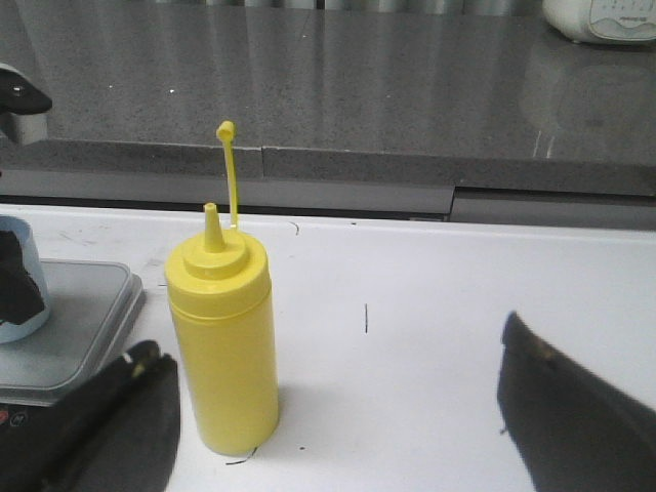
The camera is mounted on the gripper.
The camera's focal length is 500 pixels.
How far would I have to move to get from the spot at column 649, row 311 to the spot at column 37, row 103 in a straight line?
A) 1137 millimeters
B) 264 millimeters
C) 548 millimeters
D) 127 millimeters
C

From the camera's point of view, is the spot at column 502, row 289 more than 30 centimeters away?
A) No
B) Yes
B

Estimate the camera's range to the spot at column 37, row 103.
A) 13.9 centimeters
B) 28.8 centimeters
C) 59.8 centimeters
B

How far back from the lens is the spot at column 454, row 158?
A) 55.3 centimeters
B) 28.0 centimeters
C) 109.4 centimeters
A

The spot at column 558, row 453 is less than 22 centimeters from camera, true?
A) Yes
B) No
A

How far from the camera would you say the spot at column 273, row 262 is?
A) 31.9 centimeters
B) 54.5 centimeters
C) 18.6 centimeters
B

